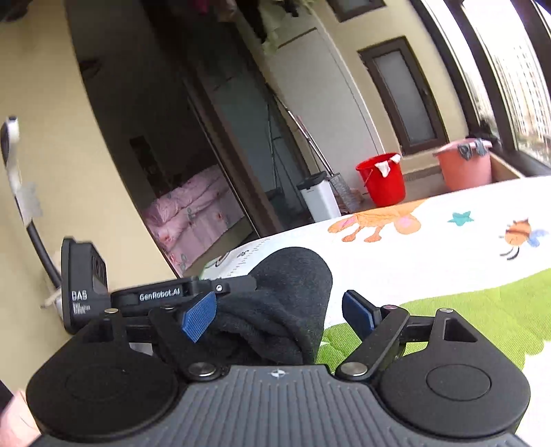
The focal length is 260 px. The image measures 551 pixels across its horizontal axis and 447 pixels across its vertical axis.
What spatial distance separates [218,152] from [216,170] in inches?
24.99

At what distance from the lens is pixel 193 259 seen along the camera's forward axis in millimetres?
1827

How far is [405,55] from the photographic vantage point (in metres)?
1.50

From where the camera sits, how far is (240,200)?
159.1 cm

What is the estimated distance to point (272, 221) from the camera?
1651 mm

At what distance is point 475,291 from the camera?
190 mm

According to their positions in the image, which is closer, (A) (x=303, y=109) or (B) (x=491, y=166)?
(B) (x=491, y=166)

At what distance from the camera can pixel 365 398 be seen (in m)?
0.05

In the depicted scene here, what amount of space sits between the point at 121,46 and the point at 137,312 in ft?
9.00

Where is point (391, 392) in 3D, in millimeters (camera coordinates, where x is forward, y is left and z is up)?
(46, -26, -36)

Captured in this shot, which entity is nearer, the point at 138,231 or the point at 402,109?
the point at 138,231

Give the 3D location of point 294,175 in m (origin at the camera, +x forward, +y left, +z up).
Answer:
(2.306, -0.154, 0.527)

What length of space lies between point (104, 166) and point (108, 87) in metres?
2.21

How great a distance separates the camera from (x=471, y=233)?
10.16 inches

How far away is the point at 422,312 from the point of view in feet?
0.68

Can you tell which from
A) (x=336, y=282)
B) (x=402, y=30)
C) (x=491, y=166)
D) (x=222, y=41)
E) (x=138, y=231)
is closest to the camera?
(x=336, y=282)

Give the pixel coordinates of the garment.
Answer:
[286, 309]

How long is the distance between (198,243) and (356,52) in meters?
2.02
